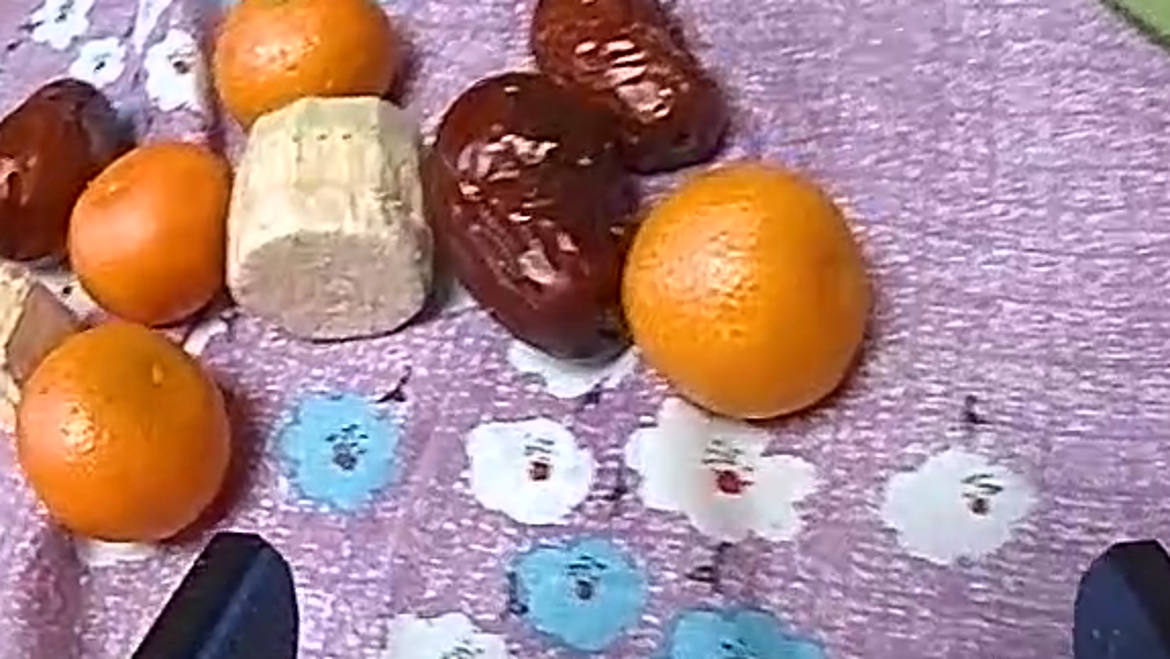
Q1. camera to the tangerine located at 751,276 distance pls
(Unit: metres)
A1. The depth is 0.17 m.

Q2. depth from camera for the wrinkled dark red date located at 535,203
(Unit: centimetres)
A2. It's about 19 cm away.

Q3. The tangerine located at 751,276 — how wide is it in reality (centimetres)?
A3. Close to 4 cm.

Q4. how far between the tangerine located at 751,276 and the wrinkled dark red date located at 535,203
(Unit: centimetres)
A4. ~4 cm

